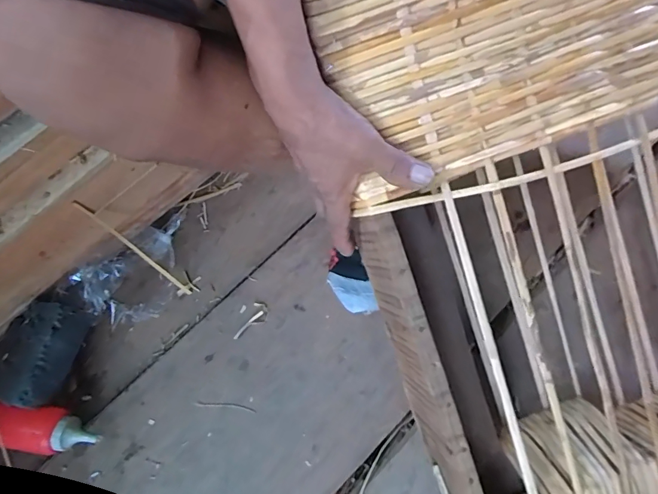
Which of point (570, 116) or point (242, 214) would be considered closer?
point (570, 116)

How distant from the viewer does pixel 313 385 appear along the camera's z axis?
50.5cm

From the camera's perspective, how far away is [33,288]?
0.465 m

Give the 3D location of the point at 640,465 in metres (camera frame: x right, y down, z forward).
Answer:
(0.270, 0.191, 0.390)

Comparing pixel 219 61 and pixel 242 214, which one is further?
pixel 242 214

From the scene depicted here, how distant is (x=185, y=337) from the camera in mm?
518

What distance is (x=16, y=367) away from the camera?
0.454 meters

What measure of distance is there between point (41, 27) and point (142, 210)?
1.178 feet

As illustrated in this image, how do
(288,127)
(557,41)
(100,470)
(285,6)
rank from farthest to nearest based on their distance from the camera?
1. (100,470)
2. (557,41)
3. (288,127)
4. (285,6)

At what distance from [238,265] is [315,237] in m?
0.111

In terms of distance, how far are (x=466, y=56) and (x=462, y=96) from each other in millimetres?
28

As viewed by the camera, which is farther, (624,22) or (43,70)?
(624,22)

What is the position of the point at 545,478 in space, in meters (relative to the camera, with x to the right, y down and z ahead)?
(0.192, 0.207, 0.392)

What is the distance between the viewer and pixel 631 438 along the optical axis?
412mm

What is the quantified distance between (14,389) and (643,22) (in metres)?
0.681

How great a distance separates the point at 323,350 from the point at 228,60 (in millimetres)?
355

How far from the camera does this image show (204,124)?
0.283 m

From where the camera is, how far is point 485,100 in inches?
12.54

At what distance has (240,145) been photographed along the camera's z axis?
0.320 metres

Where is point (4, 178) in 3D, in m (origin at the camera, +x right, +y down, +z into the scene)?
(-0.283, -0.060, 0.338)

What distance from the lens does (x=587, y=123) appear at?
33.5 centimetres

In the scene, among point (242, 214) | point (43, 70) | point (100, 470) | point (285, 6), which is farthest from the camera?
point (242, 214)

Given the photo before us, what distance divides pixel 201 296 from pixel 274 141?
0.933 ft
